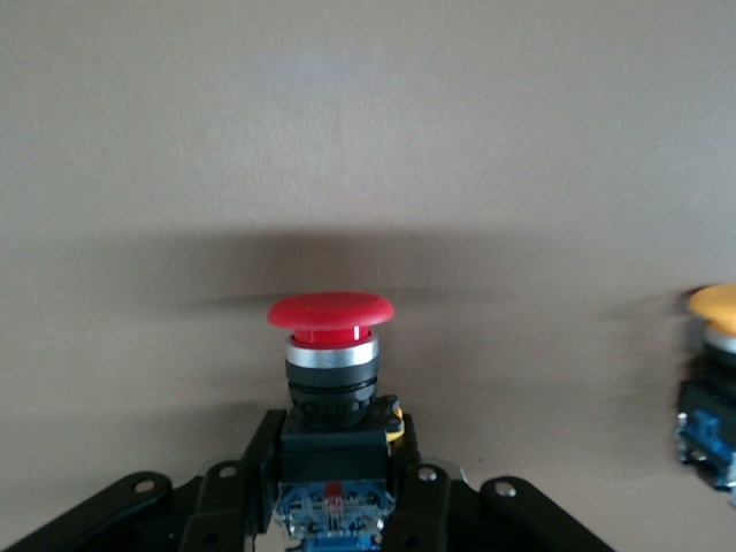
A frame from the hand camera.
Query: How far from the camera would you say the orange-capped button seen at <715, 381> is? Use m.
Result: Estimated at 0.171 metres.
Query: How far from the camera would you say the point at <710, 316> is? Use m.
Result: Estimated at 0.165 metres.
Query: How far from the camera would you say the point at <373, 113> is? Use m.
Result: Estimated at 0.160 metres.
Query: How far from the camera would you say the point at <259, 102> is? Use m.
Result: Estimated at 0.157 metres.
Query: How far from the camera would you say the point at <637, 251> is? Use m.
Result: Estimated at 0.175 metres.
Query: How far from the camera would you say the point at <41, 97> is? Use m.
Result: Estimated at 0.152 metres.
